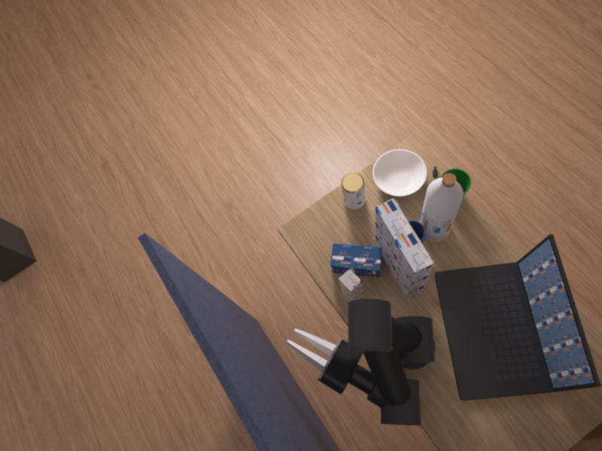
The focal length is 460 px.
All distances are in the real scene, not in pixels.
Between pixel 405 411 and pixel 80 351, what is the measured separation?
165.9 cm

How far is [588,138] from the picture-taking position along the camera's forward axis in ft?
7.014

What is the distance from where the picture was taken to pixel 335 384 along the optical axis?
1074mm

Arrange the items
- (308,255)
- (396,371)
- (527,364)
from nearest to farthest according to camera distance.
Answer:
(396,371), (527,364), (308,255)

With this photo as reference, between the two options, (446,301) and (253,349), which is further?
(253,349)

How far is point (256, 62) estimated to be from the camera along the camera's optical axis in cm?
261.1

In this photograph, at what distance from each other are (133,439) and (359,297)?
1310mm

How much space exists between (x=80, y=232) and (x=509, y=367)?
206.2 centimetres

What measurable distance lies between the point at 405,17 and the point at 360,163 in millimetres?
942

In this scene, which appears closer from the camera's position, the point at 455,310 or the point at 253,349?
the point at 455,310

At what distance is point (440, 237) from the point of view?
131.7 cm

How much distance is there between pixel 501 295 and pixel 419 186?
38.1 cm

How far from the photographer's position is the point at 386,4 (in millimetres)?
2624

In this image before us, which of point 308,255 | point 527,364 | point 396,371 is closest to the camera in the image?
point 396,371

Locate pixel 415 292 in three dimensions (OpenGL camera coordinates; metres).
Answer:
(0.311, -0.182, -1.257)

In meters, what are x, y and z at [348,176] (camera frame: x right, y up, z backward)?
(0.135, 0.142, -1.336)

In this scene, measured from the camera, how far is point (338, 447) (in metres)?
1.802

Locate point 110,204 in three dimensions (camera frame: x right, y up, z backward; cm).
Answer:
(-98.2, 10.7, -240.1)

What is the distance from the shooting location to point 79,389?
2.061 meters

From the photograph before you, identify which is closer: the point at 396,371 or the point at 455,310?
the point at 396,371

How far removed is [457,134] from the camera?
2247 mm

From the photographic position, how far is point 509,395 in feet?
3.813

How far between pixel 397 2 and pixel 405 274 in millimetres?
2031
